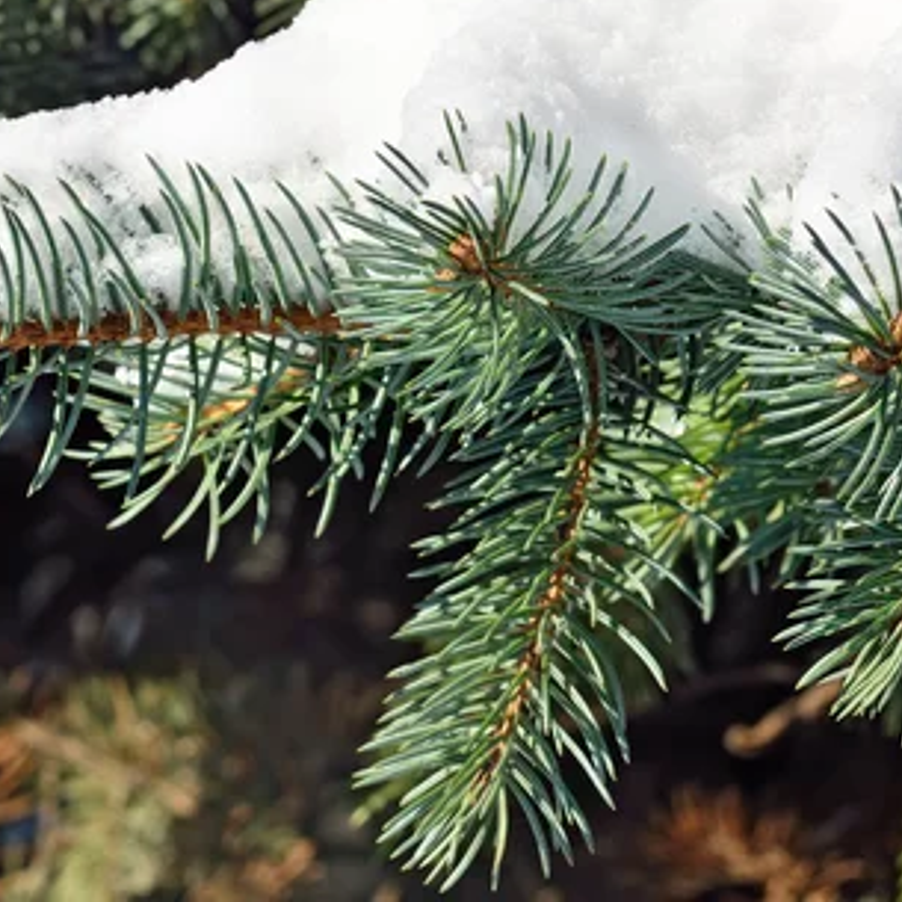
In the real world, how wide is the spruce branch at (527, 631)?
1) 99 mm 2) 48 mm 3) 23 mm 4) 205 mm
2)

Estimate depth: the snow cap on branch at (740, 42).
1) 898 mm 2) 276 mm 3) 153 mm 4) 498 mm
4)

Tell me the distance from the viewpoint to the spruce branch at (527, 631).
1) 244 mm 2) 502 mm 3) 118 mm 4) 57 mm
2)

